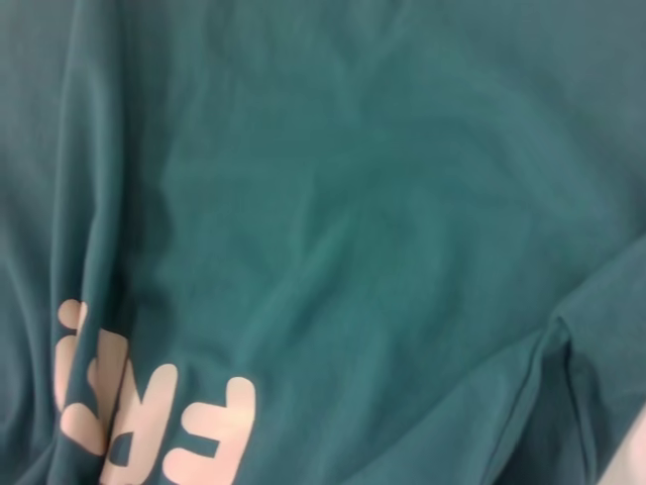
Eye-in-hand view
Of the spot at (11, 463) and the spot at (453, 241), the one with the larger depth is the spot at (11, 463).
The image puts the shirt at (353, 202) at a depth of 251mm.
Of the spot at (539, 388) and the spot at (73, 46), the camera is closer to the spot at (539, 388).
Along the camera's viewing axis, the spot at (357, 81) is 265mm out.
The camera sees the spot at (197, 284) at a depth of 265mm.
distance from the spot at (502, 267) to the spot at (197, 284) is roughly 127mm
The distance of the shirt at (353, 202) from the spot at (453, 241) is about 44mm.
